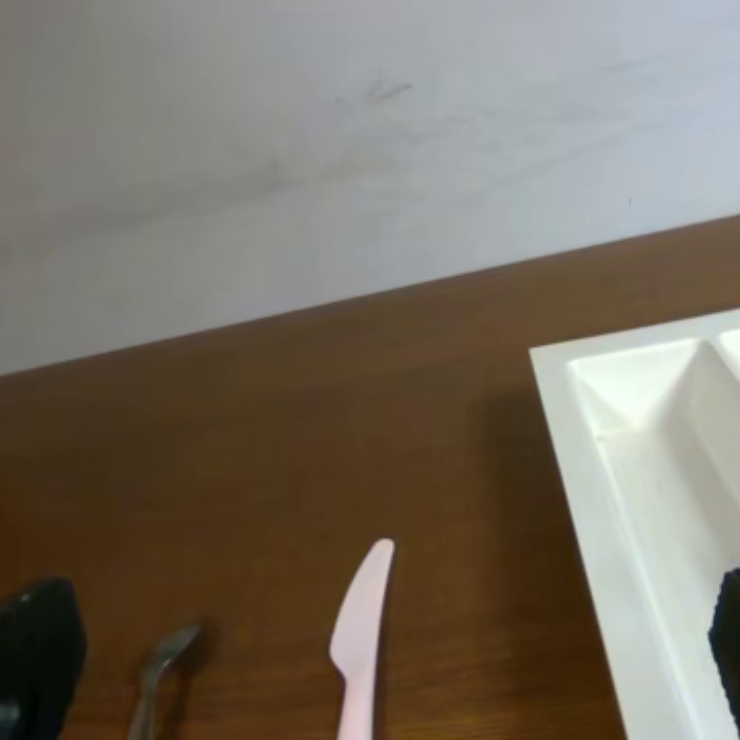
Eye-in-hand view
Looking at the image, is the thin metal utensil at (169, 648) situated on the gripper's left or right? left
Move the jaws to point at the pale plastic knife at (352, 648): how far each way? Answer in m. 0.022 left; 0.164 down
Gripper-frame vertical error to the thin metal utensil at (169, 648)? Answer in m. 0.179 down
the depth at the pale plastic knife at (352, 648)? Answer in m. 0.290
